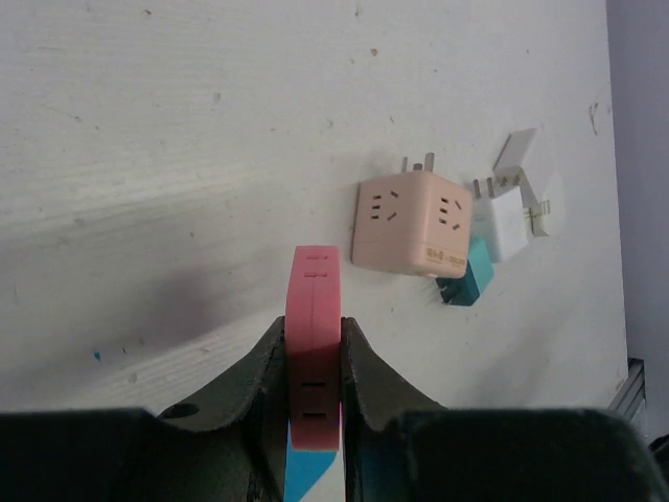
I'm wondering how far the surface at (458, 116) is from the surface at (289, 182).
18.9cm.
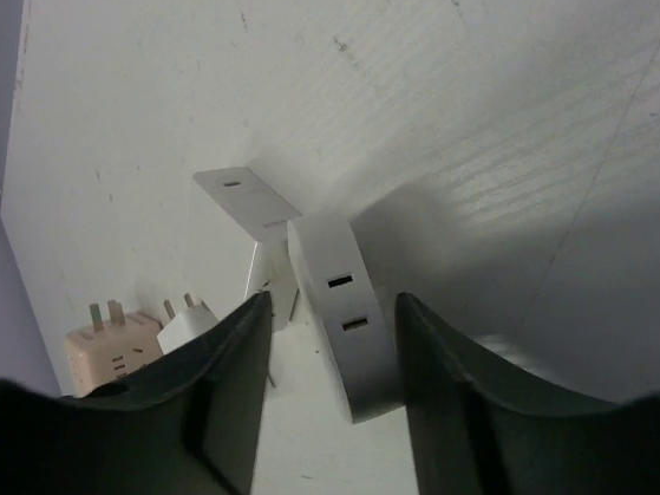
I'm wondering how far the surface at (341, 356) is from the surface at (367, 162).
6.8cm.
